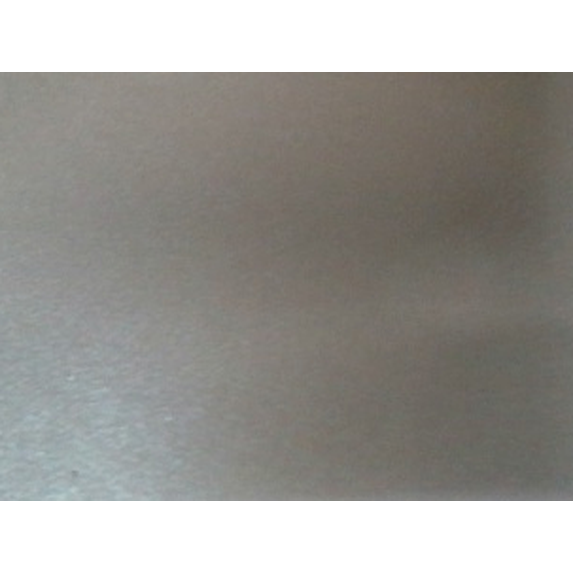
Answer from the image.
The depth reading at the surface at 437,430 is 13.9cm.
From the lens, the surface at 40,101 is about 15.6cm away.
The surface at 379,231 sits 14.7cm from the camera.
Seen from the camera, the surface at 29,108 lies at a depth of 15.6cm.
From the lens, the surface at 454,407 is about 14.0cm away.
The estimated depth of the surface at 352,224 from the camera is 14.7cm.
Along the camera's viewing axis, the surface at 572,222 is 14.6cm out.
